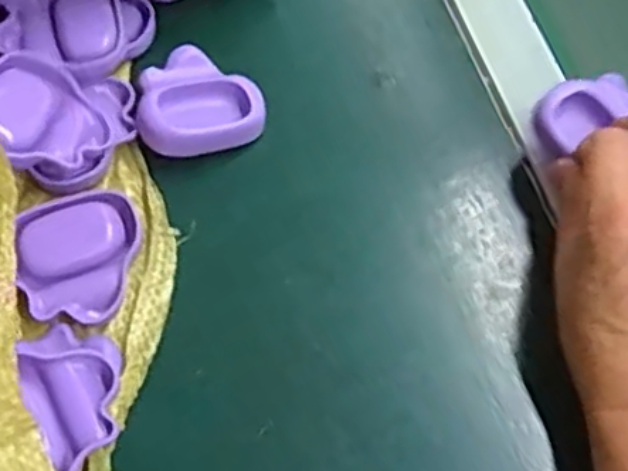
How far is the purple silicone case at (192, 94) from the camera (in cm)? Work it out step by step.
Edge pixels: (134, 111), (266, 111)
Actual span ≈ 6.8 cm
Span in pixels = 266 - 134 = 132 px
Focal length ≈ 860 px
Distance = focal length × actual span / span in pixels = 860 × 6.8 / 132 = 44.3 cm
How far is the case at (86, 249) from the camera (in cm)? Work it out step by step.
Edge pixels: (84, 192), (84, 325)
Actual span ≈ 6.2 cm
Span in pixels = 325 - 192 = 133 px
Distance = focal length × actual span / span in pixels = 860 × 6.2 / 133 = 40.1 cm
